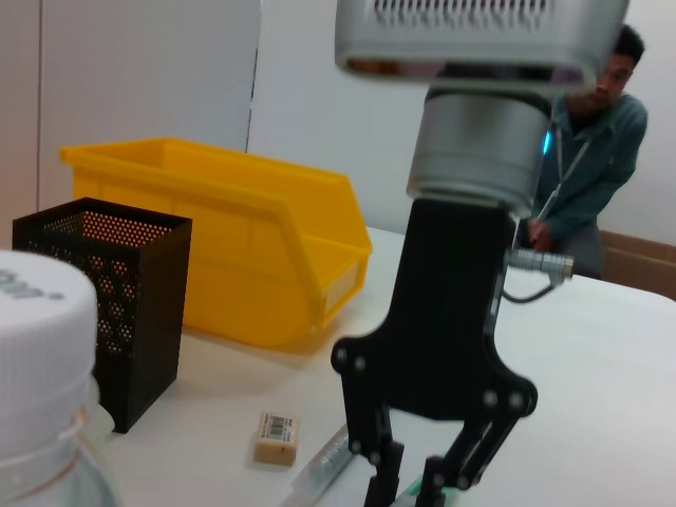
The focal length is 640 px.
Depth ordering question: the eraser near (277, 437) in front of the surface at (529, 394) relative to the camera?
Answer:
no
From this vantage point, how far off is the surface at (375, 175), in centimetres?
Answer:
~92.5 centimetres
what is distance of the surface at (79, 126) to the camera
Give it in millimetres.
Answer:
~617 millimetres
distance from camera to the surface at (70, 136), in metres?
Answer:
~0.608 metres
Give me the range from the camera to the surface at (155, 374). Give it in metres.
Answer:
~0.386 metres
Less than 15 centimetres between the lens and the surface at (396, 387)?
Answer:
no
